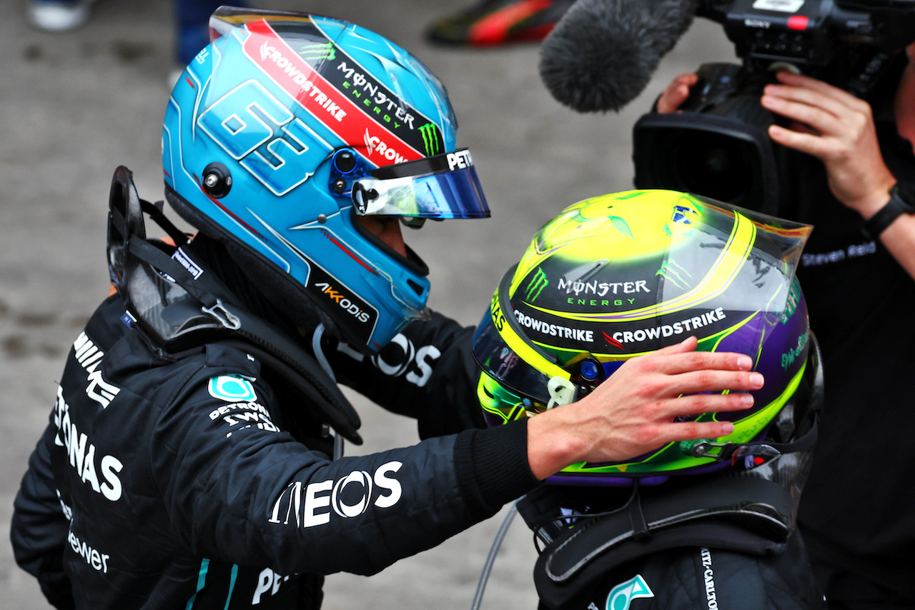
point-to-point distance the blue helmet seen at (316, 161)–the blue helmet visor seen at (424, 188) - 10 cm
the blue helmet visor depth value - 126 cm
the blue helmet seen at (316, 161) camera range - 125 cm
